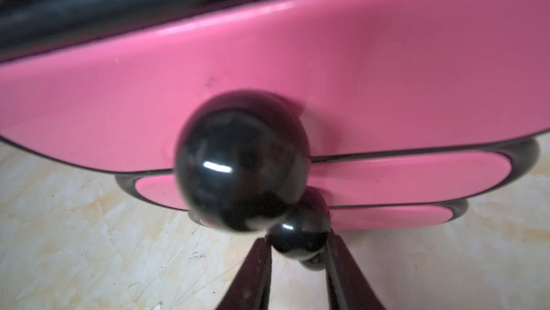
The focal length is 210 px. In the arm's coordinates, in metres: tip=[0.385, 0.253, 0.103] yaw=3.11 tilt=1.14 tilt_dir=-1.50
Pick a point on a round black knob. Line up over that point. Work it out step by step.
Round black knob: pixel (297, 237)
Going straight down, the gripper lands at: (297, 253)
Offset right in the image ≈ 0.003 m
Offset up in the image ≈ 0.002 m
Image right, in the arm's axes = (cos(yaw), sin(yaw)) = (cos(3.11), sin(3.11)) = (-1.000, 0.032)
Image up, in the arm's axes = (-sin(yaw), cos(yaw)) = (-0.032, -1.000)
Move = offset right × image right + offset up × image up = 0.003 × (-1.000, 0.032) + 0.002 × (-0.032, -1.000) = (-0.003, -0.002) m
Goal = tip + move = (0.385, 0.253) + (-0.003, -0.002) = (0.382, 0.251) m
Length of the move = √((-0.003)² + (-0.002)²) = 0.004 m
Already lined up (within 0.02 m)? 0.004 < 0.02, so yes
